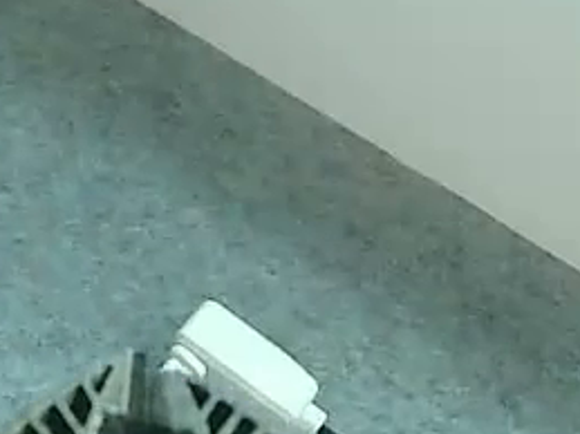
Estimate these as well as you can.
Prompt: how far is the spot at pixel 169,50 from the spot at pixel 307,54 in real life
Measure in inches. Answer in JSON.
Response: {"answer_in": 3.7}

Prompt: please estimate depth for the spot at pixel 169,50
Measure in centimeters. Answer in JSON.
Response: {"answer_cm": 40.9}

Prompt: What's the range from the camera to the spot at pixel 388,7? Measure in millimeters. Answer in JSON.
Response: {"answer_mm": 454}

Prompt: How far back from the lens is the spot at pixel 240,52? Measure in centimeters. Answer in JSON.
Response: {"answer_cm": 48.8}

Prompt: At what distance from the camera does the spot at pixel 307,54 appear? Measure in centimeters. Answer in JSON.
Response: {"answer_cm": 48.3}

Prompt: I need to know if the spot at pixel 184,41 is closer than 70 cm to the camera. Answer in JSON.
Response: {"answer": true}

